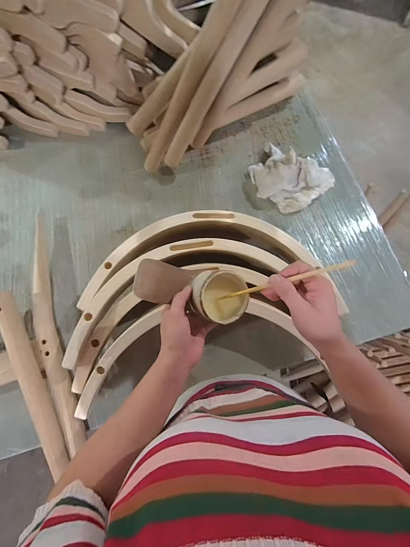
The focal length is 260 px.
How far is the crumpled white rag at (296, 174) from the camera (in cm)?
61.4
